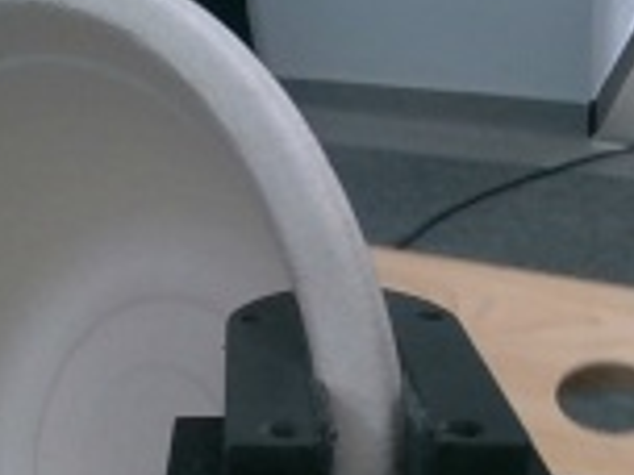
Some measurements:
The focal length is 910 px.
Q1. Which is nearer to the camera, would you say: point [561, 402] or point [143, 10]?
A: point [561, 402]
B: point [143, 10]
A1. B

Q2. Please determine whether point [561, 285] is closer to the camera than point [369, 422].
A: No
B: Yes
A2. A

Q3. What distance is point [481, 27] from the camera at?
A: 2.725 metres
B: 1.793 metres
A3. B

